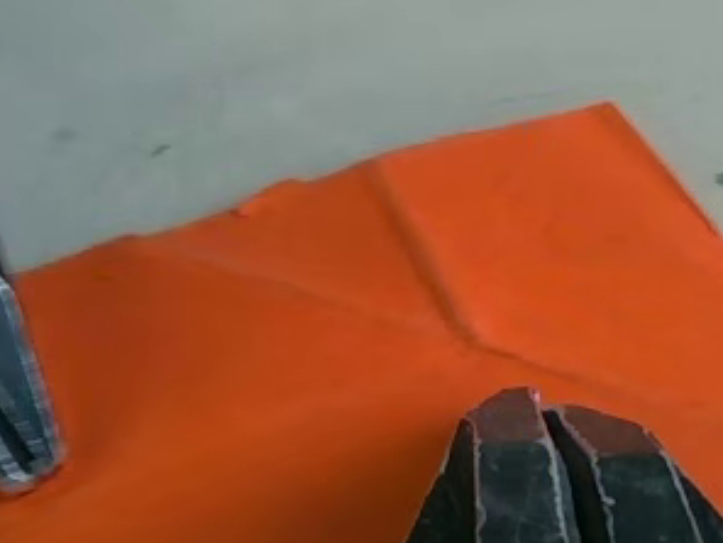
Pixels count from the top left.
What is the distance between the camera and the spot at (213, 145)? About 148 mm from the camera.
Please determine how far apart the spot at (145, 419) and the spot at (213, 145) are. roughly 50 mm
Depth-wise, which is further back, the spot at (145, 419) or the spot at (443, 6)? My answer is the spot at (443, 6).
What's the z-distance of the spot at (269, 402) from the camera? Maybe 113 mm.
